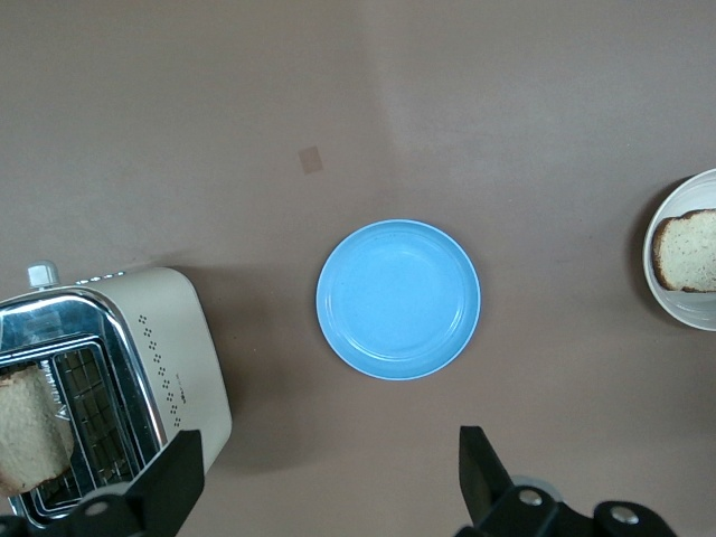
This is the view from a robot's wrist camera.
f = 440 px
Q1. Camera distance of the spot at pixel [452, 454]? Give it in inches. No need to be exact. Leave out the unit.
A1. 23

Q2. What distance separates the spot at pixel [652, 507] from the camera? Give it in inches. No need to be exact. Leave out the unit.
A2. 23

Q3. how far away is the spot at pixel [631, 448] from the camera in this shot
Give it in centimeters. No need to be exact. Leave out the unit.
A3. 57

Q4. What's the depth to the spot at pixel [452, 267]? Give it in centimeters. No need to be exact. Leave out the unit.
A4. 53

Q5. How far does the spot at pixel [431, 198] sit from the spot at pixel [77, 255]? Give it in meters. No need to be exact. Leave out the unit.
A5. 0.45

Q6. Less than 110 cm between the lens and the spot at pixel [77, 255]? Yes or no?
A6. yes

